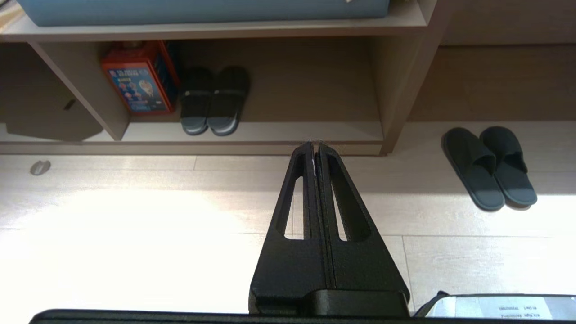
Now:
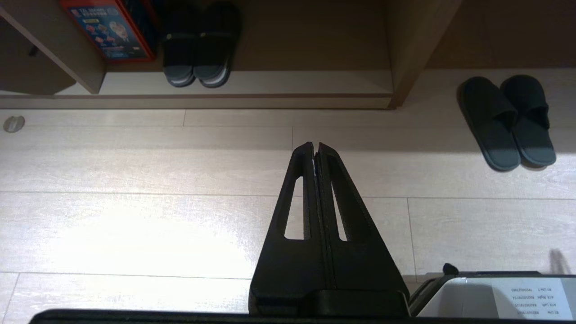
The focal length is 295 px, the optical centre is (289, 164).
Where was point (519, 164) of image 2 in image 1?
[504, 204]
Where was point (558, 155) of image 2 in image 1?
[538, 195]
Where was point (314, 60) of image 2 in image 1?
[313, 113]
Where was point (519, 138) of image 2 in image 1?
[501, 180]
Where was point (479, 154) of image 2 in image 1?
[467, 195]
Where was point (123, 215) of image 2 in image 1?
[131, 252]
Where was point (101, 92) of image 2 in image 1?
[123, 139]
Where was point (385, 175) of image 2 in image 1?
[380, 214]
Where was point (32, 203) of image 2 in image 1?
[46, 240]
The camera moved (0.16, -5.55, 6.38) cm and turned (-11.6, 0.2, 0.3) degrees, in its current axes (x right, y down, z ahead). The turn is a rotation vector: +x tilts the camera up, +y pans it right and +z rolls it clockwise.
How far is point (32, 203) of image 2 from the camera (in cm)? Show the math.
Match in image 1: (46, 240)
Lens distortion: small
With the camera's turn undone = (46, 240) rotated by (11.6, -0.2, -0.3) degrees = (52, 180)
Parallax in y = 180 - 203 = -23 px
Pixels from centre = 180 - 164 = 16 px
Depth = (focal length * move down - pixels from centre * move ahead) / parallax = (295 * (-5.55) - 16 * 6.38) / (-23) = (-1637.25 - 102.08) / (-23) = -1739.33 / (-23) = 75.6 cm
